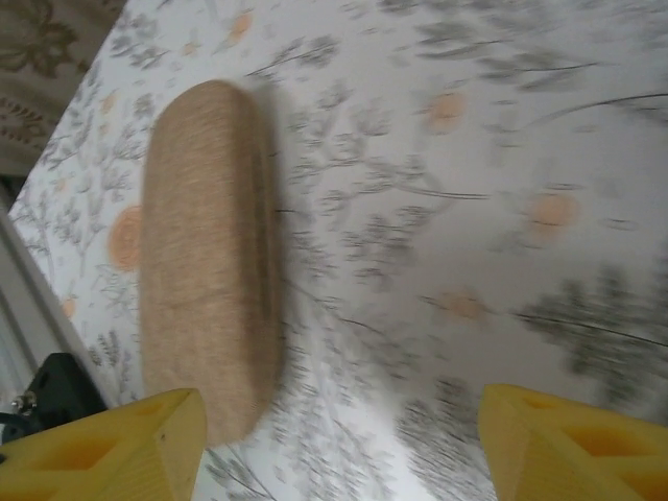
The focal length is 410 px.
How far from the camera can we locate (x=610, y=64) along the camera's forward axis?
136mm

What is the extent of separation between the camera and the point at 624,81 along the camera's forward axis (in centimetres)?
13.3

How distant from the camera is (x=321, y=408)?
0.161 meters

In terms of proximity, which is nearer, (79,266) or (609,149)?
(609,149)

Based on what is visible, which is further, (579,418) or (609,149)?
(609,149)

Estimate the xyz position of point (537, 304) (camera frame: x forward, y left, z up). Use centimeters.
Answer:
(13.3, -6.5, -1.8)

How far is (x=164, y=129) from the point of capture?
0.610 ft

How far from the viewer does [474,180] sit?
150 mm

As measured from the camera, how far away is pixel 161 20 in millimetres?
269

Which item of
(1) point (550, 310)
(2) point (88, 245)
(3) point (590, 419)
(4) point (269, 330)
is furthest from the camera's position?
(2) point (88, 245)

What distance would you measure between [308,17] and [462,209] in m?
0.132

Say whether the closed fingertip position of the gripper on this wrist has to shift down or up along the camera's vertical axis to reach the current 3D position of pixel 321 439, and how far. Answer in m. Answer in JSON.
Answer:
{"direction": "down", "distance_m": 0.039}

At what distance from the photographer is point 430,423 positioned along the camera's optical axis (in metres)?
0.141

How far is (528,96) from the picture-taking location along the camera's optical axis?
5.79 inches

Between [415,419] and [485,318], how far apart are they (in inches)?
1.70

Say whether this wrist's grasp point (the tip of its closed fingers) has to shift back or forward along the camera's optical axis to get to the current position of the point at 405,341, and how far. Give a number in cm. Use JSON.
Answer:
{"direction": "forward", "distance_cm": 5.7}

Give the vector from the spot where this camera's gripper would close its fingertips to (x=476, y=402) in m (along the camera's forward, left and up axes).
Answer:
(0.042, -0.045, -0.015)

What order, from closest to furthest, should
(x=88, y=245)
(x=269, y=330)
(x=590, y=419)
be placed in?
(x=590, y=419), (x=269, y=330), (x=88, y=245)

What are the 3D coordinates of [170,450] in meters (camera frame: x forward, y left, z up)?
(0.077, 0.032, -0.038)

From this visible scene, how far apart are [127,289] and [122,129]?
0.109 meters

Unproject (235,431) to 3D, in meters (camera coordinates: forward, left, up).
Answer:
(0.146, 0.037, -0.065)

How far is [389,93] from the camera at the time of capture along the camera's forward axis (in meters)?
0.175

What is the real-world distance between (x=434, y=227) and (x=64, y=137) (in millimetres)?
291

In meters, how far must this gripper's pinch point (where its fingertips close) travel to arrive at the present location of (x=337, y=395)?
0.069

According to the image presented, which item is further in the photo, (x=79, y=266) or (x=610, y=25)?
(x=79, y=266)

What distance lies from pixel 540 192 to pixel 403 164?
5.2 centimetres

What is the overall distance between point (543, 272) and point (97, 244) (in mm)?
250
